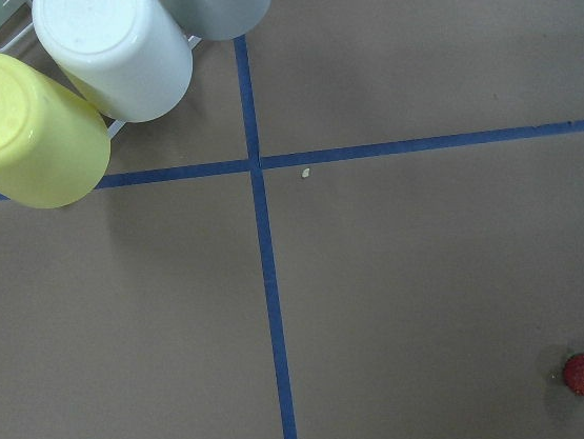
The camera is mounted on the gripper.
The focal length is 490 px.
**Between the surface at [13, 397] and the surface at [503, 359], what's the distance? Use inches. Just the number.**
14.6

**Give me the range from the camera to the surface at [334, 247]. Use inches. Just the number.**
15.1

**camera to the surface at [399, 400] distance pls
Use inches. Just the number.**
14.8

